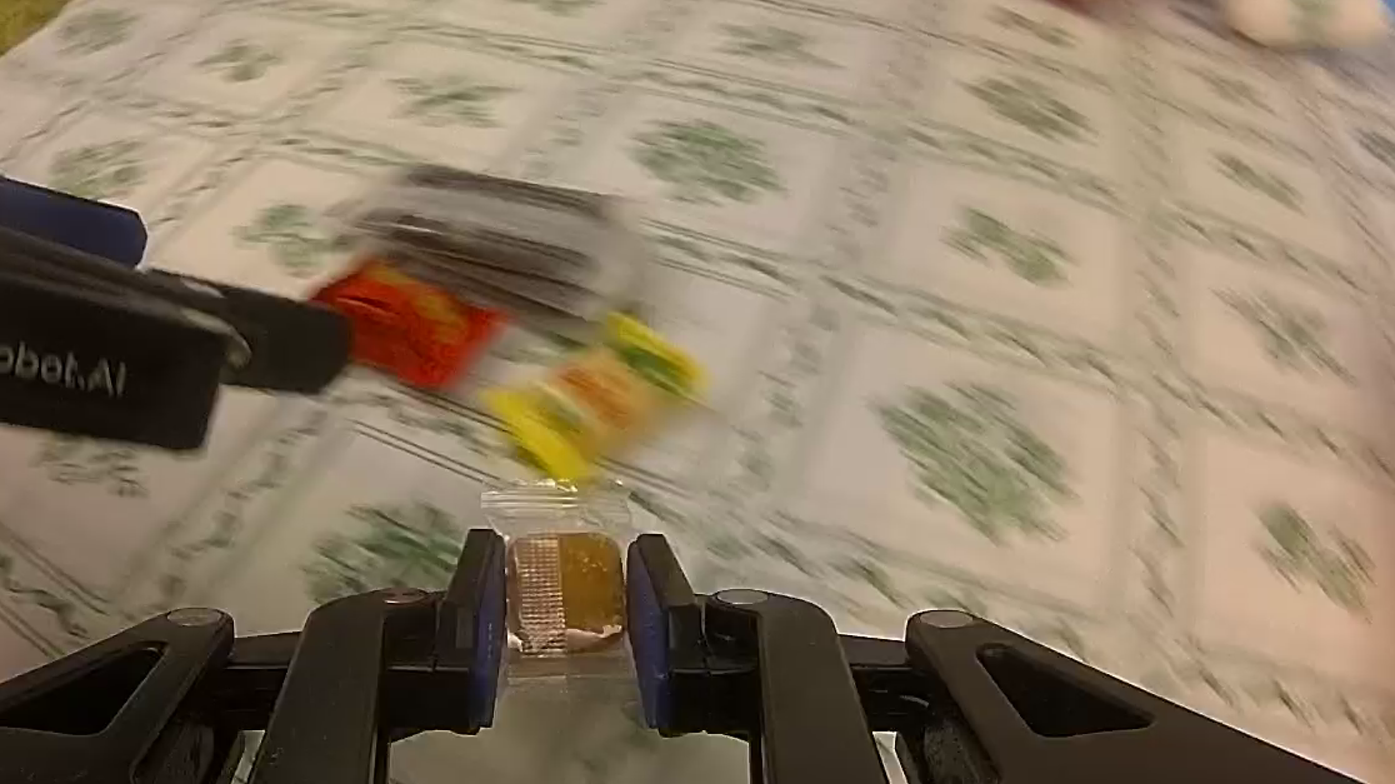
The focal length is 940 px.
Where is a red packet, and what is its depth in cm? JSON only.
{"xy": [411, 329], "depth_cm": 22.3}
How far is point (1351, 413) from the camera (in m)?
0.204
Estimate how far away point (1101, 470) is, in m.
0.199
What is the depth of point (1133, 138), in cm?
30.4
